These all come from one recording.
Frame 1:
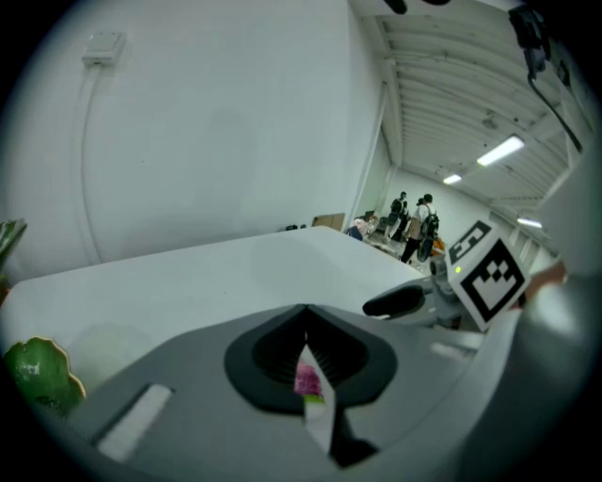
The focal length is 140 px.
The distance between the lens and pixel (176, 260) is 25 centimeters.
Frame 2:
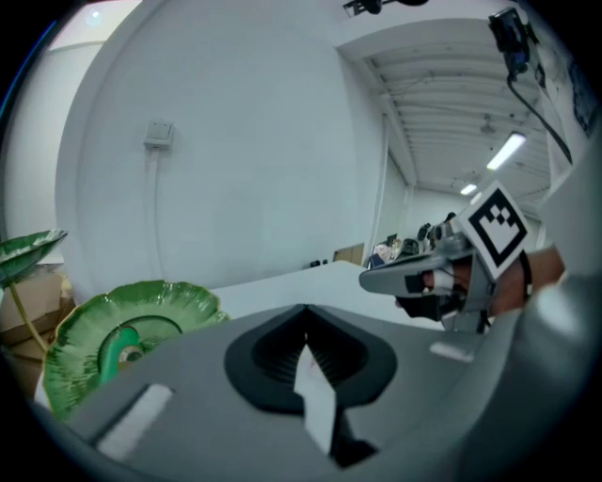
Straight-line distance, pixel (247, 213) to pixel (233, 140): 29 centimeters.
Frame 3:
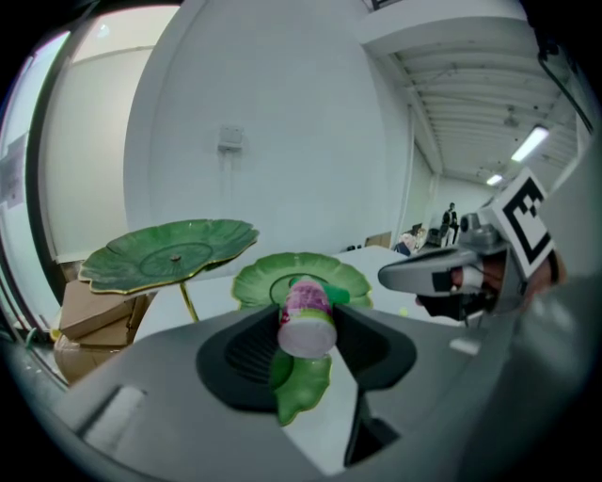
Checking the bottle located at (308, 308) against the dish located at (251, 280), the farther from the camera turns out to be the dish.
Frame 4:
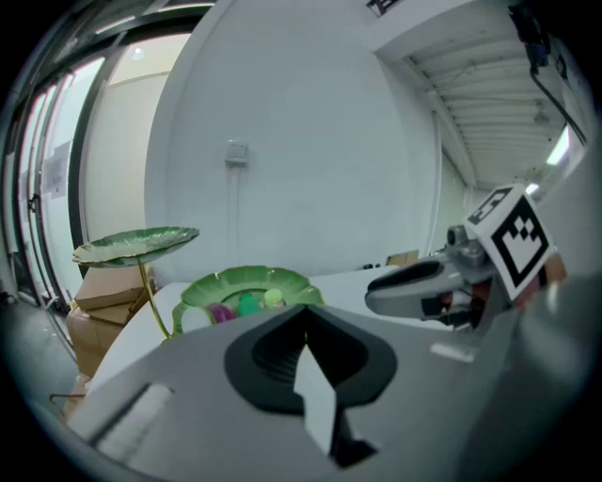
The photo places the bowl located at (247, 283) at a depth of 24 centimeters.
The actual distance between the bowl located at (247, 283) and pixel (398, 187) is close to 113 centimeters.
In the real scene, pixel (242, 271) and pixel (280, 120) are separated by 62 centimeters, point to point.
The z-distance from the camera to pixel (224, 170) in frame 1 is 40 centimeters.
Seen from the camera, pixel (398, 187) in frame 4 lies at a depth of 90 centimeters.
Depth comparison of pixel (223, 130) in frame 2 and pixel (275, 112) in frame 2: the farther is pixel (275, 112) in frame 2.
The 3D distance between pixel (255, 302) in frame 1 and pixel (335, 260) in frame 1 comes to 27 centimeters.
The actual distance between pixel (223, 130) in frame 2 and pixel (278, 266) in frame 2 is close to 66 centimeters.
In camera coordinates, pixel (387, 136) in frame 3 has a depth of 99 centimeters.
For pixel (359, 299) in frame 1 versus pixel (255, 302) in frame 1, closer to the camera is pixel (255, 302) in frame 1.
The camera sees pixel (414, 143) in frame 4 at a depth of 90 centimeters.
